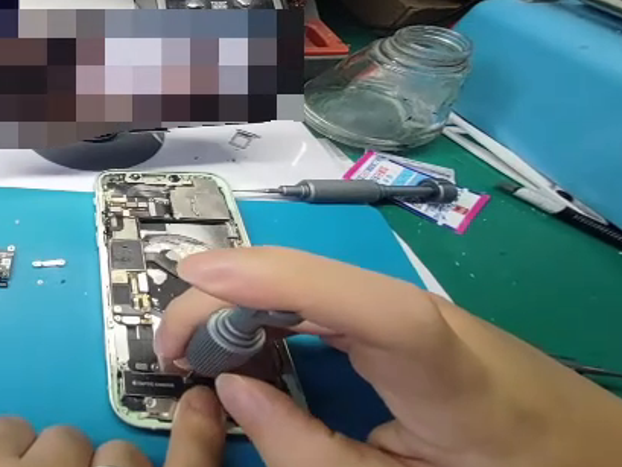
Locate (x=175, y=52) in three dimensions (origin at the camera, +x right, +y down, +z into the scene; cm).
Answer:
(-5.6, -12.7, 26.1)

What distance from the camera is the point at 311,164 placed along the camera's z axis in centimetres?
32.8

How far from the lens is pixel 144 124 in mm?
266

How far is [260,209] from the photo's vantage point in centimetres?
28.9

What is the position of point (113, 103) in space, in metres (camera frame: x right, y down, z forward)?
(-0.088, -0.086, 0.251)

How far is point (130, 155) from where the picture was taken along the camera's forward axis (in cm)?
28.0

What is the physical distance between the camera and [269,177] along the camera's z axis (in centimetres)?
30.3

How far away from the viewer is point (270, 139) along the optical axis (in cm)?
33.5

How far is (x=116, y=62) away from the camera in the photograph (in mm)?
244

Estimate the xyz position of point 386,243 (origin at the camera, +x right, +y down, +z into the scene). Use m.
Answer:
(0.034, 0.005, 0.305)

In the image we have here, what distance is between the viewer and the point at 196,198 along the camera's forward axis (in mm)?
270

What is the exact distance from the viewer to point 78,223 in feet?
0.770
